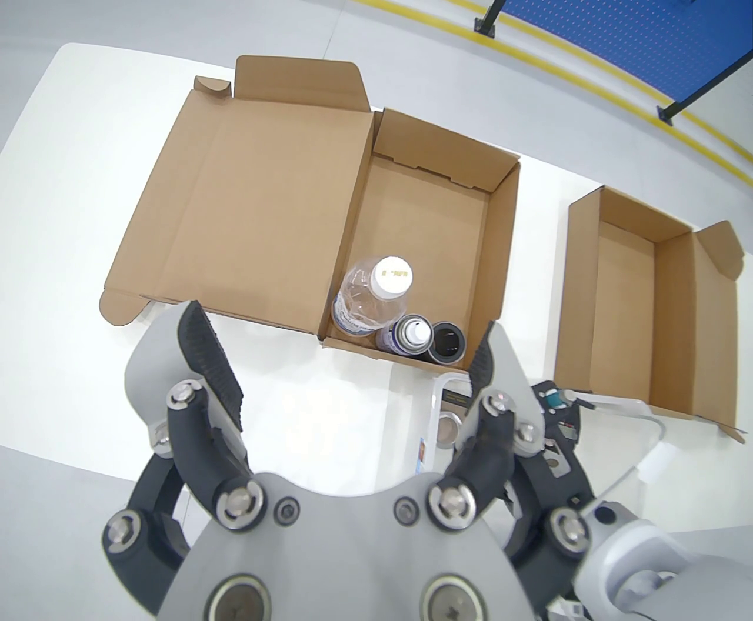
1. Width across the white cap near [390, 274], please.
3 cm
